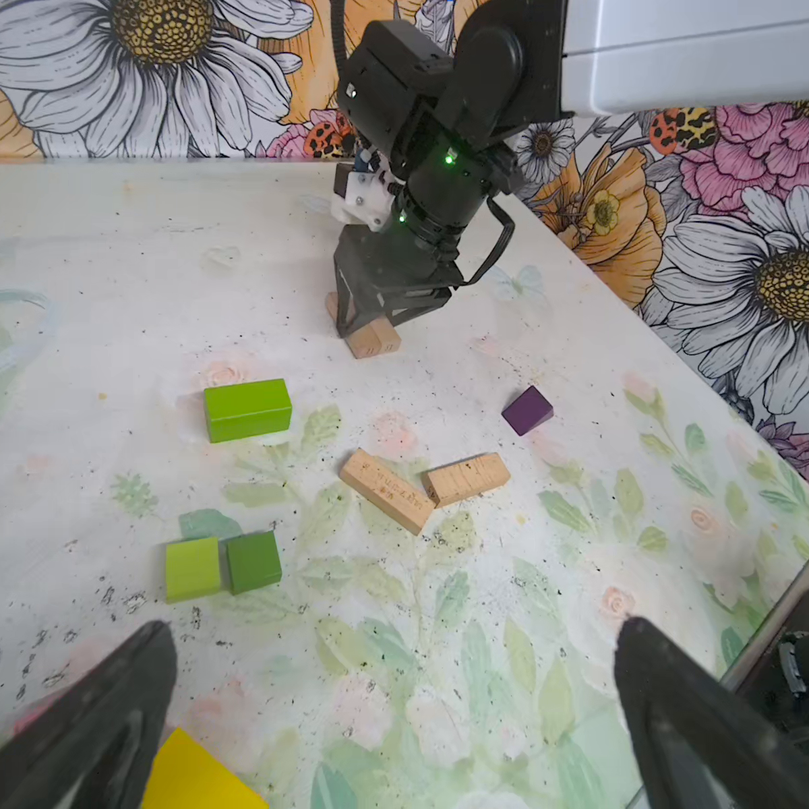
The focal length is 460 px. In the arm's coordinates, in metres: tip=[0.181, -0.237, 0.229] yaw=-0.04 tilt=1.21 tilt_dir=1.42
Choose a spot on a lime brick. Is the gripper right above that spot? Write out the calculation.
Lime brick: pixel (246, 410)
Going straight down, the gripper lands at: (284, 761)
Gap right in the picture ≈ -0.062 m
Gap up in the picture ≈ 0.193 m
Picture right, in the arm's axes = (cos(yaw), sin(yaw)) = (cos(-0.04), sin(-0.04)) = (0.999, -0.040)
Picture up, in the arm's axes = (-sin(yaw), cos(yaw)) = (0.040, 0.999)
Move = gap right × picture right + gap up × picture up = -0.062 × (0.999, -0.040) + 0.193 × (0.040, 0.999) = (-0.054, 0.195) m
New position = tip + move = (0.181, -0.237) + (-0.054, 0.195) = (0.127, -0.042) m
Distance to move = √((-0.054)² + 0.195²) = 0.202 m
Lined up (within 0.02 m)? 0.202 ≥ 0.02, so no
